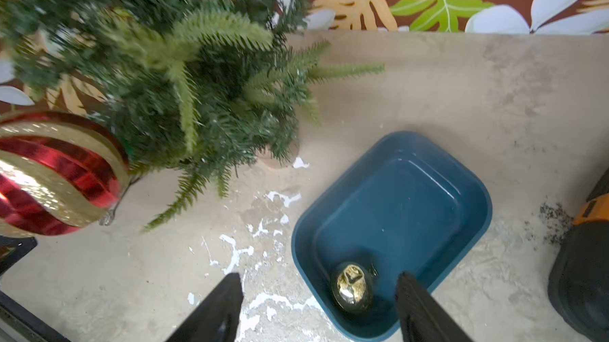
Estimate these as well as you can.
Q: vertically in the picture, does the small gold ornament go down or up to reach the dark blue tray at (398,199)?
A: up
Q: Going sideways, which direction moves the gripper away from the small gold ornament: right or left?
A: left
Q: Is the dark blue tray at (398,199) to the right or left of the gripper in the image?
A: right
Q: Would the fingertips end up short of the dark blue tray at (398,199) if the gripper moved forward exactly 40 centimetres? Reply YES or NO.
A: NO
